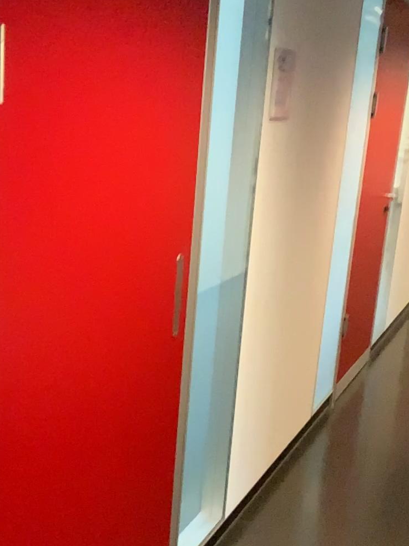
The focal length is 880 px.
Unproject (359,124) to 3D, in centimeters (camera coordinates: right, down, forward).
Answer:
(74, -71, 430)

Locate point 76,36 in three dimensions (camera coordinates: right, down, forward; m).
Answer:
(-0.24, -0.44, 1.72)

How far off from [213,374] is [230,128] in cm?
79

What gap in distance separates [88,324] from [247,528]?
1.62 m

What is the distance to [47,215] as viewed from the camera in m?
1.72

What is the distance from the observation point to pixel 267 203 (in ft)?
10.2

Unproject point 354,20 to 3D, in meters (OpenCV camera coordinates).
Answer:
(0.65, -1.08, 3.88)

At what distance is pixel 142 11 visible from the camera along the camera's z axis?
1970 mm

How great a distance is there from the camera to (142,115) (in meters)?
2.05

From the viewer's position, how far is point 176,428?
2.58 metres

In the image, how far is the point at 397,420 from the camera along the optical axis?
458cm

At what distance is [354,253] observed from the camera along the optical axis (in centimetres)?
470

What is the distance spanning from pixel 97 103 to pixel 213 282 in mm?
1125

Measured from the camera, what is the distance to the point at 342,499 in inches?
141

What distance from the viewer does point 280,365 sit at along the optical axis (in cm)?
352
